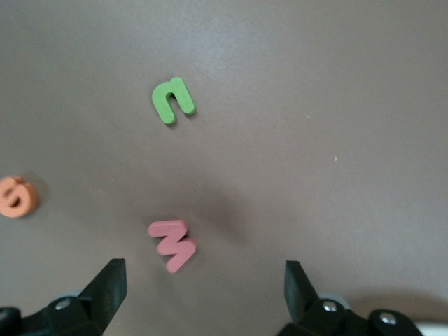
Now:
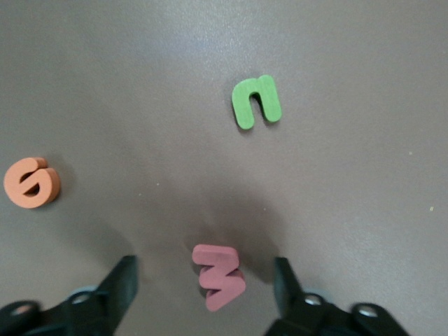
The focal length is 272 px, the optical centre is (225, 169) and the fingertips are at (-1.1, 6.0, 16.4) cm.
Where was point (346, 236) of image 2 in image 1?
[273, 193]
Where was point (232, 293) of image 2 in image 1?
[185, 255]
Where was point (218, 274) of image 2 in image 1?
[171, 242]
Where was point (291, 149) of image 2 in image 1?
[211, 132]
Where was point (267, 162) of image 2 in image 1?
[193, 146]
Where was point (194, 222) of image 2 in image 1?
[147, 205]
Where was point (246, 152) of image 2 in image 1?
[176, 141]
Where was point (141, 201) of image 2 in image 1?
[102, 196]
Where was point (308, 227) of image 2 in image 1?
[240, 192]
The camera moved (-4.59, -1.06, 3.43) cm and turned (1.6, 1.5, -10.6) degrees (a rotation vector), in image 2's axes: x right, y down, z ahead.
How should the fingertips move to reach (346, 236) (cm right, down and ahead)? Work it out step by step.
Match in image 1: (273, 193)
Lens distortion: small
With the camera's turn undone = (273, 193) rotated by (-1.6, -1.5, 10.6) degrees = (260, 208)
Disparity in x = 260 - 346 = -86 px
Pixels from centre = 260 - 225 = 35 px
Depth = (focal length * move right - pixels from centre * move ahead) / disparity = (272 * (-4.59) - 35 * 3.43) / (-86) = (-1248.48 - 120.05) / (-86) = -1368.53 / (-86) = 15.9 cm
Right of the camera = (x - centre x) * depth / focal length = (346 - 225) * 15.9 / 272 = 7.1 cm
Down from the camera = (y - centre y) * depth / focal length = (236 - 169) * 15.9 / 272 = 3.9 cm
From the fingertips = (right, down, depth) - fingertips = (7.1, 3.9, 15.9) - (-1.1, 6.0, 16.4) = (8.2, -2.1, -0.5) cm
Between the fingers? no
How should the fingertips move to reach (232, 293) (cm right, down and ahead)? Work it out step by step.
Match in image 1: (185, 255)
Lens distortion: small
With the camera's turn undone = (185, 255) rotated by (-1.6, -1.5, 10.6) degrees = (161, 254)
Disparity in x = 161 - 232 = -71 px
Pixels from centre = 161 - 225 = -64 px
Depth = (focal length * move right - pixels from centre * move ahead) / disparity = (272 * (-4.59) - (-64) * 3.43) / (-71) = (-1248.48 - (-219.52)) / (-71) = -1028.96 / (-71) = 14.5 cm
Right of the camera = (x - centre x) * depth / focal length = (232 - 225) * 14.5 / 272 = 0.4 cm
Down from the camera = (y - centre y) * depth / focal length = (293 - 169) * 14.5 / 272 = 6.6 cm
From the fingertips = (right, down, depth) - fingertips = (0.4, 6.6, 14.5) - (-1.1, 6.0, 16.4) = (1.5, 0.6, -1.9) cm
Between the fingers? yes
